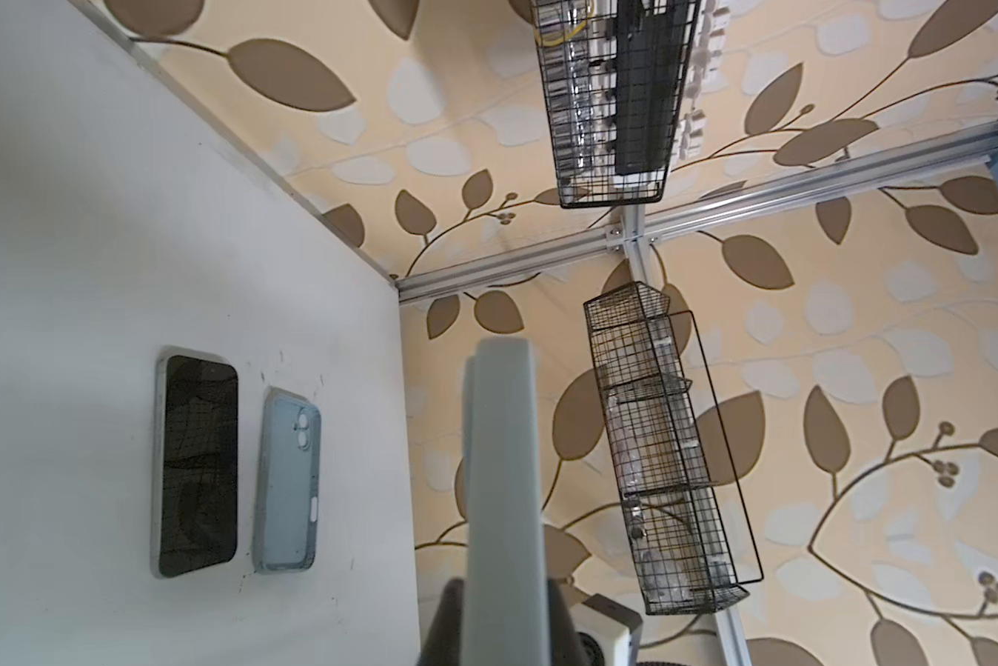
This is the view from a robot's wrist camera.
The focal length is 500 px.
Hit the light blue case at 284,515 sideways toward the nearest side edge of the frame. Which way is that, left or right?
Left
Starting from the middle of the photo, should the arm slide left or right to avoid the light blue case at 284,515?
Right
